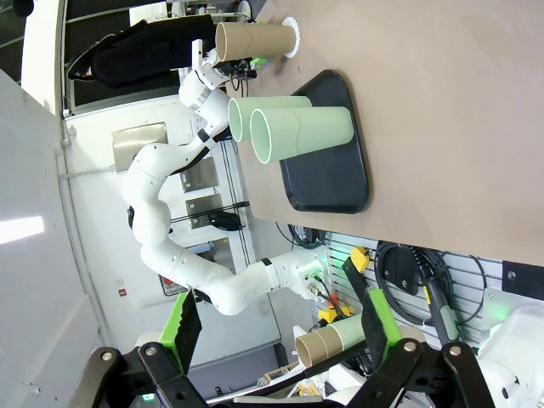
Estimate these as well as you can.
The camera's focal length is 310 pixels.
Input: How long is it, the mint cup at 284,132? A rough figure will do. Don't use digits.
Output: seventeen centimetres
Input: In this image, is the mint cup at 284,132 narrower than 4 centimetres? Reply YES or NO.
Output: NO
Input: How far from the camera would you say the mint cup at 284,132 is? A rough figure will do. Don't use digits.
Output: forty-four centimetres
